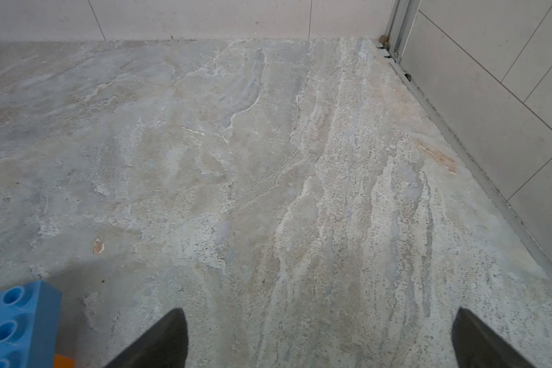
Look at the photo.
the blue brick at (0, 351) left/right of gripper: Left
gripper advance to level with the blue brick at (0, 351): 1.4 centimeters
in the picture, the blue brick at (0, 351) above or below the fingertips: Below
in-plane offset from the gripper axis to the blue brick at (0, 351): Left: 15.1 centimeters, down: 4.2 centimeters
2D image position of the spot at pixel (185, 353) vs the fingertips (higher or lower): Lower
